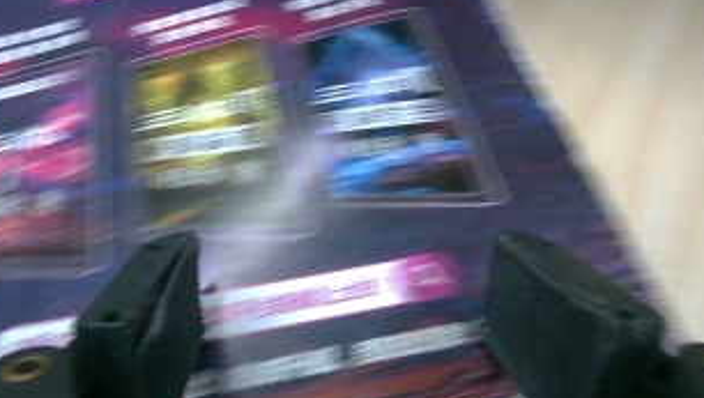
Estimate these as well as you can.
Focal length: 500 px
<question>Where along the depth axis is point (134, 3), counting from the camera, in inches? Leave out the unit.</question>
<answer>6.1</answer>
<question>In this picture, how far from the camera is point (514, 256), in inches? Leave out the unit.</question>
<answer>3.4</answer>
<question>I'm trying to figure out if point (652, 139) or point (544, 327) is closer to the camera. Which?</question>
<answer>point (544, 327)</answer>
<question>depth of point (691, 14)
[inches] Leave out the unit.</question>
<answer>7.1</answer>
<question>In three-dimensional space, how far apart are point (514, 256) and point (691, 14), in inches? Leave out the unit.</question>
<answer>5.8</answer>
